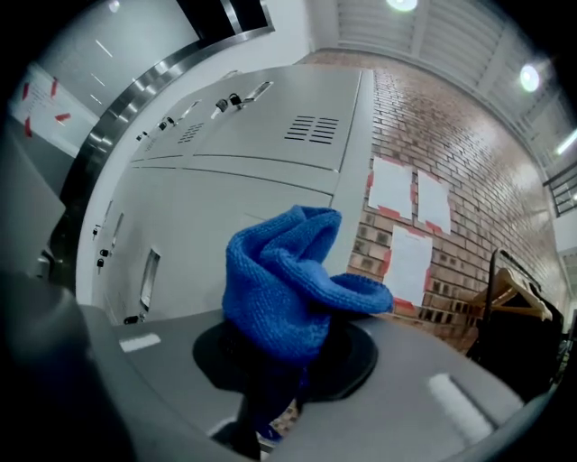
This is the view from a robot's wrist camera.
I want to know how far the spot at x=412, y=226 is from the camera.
Approx. 18.8 in
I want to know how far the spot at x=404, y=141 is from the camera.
Approx. 23.6 in
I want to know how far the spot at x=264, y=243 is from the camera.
Approx. 3.0 in
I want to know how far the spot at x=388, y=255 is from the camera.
Approx. 18.6 in
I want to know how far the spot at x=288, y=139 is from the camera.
Approx. 6.5 in
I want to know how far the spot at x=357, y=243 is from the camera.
Approx. 20.3 in
